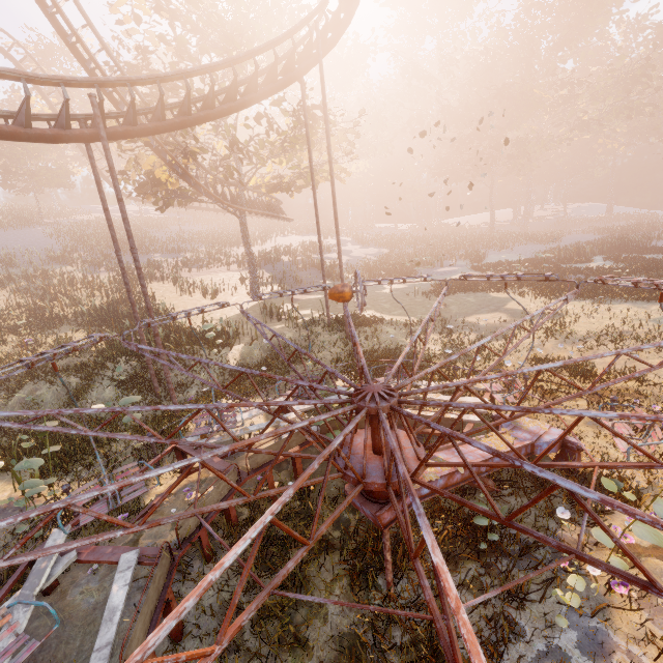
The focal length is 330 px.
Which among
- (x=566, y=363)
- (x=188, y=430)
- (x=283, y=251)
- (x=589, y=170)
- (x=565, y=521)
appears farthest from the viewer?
(x=589, y=170)

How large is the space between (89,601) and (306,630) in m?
3.80

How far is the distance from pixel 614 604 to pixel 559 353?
9.88 meters

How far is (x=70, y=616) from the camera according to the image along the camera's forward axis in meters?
5.36

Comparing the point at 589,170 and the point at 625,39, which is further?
the point at 589,170

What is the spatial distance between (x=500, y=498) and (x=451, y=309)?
13.6 meters

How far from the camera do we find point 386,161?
6122 centimetres

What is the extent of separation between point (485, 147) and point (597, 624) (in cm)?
5462

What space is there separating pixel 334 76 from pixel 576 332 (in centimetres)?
4972

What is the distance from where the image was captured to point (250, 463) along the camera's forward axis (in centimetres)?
688

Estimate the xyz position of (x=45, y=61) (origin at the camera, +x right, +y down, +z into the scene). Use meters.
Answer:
(-42.74, -40.27, 49.47)

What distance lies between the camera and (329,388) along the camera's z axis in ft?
14.0

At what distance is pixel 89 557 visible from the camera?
5387mm

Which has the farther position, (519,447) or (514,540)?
(519,447)

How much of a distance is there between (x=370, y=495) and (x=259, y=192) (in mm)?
27887

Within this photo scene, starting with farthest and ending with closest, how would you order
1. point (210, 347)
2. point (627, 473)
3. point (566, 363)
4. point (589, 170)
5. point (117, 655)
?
point (589, 170)
point (210, 347)
point (627, 473)
point (117, 655)
point (566, 363)

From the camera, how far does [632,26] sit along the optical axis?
186 feet

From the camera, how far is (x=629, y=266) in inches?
874

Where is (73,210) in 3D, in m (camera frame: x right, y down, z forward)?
(-46.98, -21.93, 60.25)

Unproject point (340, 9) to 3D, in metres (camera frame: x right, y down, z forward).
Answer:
(0.32, -11.65, 12.01)

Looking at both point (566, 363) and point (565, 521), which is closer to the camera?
point (566, 363)

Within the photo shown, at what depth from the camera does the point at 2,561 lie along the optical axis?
7.68 ft

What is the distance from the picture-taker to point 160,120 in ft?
34.5
